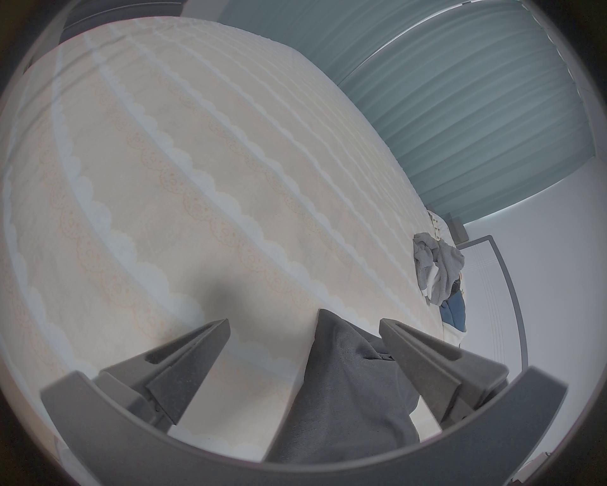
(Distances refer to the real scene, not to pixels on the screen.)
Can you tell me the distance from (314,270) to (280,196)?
0.273 ft

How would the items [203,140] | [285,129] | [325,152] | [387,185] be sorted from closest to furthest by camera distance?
[203,140]
[285,129]
[325,152]
[387,185]

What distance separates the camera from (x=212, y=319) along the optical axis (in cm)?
9.4

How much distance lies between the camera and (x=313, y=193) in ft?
0.659

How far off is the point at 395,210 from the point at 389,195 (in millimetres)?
50

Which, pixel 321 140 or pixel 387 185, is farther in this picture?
pixel 387 185

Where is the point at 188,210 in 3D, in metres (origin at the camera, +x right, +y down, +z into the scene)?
(-0.083, -0.024, 0.105)

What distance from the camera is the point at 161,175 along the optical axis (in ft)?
0.313

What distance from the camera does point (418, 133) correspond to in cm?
95.6

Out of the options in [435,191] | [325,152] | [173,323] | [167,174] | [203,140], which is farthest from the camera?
[435,191]

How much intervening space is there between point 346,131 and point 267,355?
0.512 m

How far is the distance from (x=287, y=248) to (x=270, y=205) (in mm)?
44

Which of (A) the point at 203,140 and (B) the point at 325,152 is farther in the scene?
(B) the point at 325,152

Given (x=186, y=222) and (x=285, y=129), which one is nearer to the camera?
(x=186, y=222)

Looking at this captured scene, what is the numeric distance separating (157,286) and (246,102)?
0.247 meters

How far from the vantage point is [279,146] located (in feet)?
0.624

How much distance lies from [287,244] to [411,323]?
0.312 meters

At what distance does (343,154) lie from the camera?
30.7 centimetres

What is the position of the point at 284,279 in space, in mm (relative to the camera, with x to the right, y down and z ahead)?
(-16, 31, 140)

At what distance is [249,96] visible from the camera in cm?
18.8

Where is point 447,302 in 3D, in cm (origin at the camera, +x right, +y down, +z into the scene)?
(55.6, 22.7, 47.6)

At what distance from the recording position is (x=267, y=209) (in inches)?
5.88

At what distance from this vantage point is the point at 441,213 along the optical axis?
126.5 centimetres
